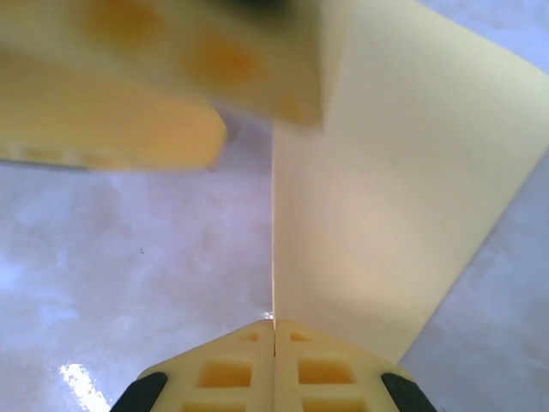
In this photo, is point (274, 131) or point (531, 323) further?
point (274, 131)

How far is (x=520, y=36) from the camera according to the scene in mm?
150

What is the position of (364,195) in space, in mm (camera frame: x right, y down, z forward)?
(35, -6, 130)

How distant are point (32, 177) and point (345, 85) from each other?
0.141 meters

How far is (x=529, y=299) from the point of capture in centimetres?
11.1

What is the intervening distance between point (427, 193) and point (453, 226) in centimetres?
1.5

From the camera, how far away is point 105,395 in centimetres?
11.0

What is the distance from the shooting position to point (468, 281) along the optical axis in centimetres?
11.4

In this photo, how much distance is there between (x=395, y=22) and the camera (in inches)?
5.71

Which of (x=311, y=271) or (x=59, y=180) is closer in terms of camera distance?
(x=311, y=271)

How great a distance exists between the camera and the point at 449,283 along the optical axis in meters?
0.116

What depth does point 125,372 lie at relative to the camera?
11.2 cm

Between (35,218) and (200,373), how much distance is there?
11.2 cm

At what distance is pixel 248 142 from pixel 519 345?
0.391 ft

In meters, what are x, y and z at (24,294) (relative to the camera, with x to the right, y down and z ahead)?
(-0.094, 0.032, 0.125)

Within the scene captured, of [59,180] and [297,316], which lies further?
[59,180]

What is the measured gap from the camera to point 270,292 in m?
0.118
